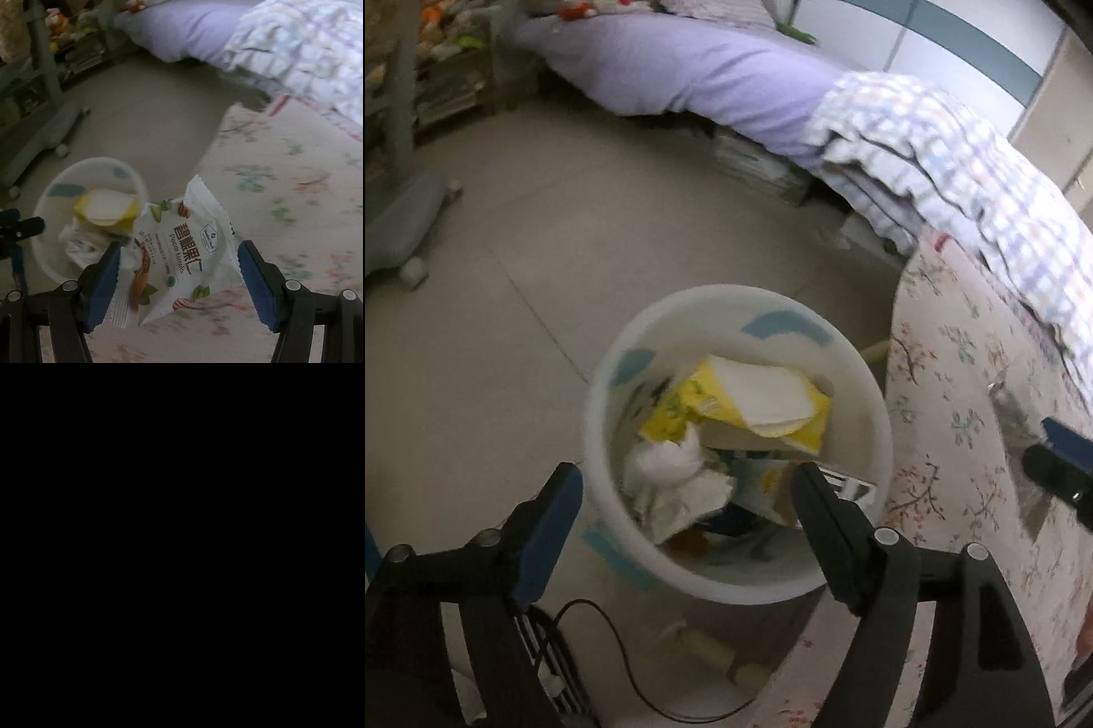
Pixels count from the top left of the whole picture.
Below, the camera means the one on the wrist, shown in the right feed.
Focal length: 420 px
> Find which of the flowered bedspread near (x=957, y=404) and point (x=604, y=544) lies farther from the camera.
point (x=604, y=544)
> Find which of the yellow packet near (x=688, y=409) and point (x=471, y=412) lies farther from the camera.
point (x=471, y=412)
> Find which of the white trash bin near (x=879, y=442) and point (x=468, y=460) lies farther from the camera.
point (x=468, y=460)
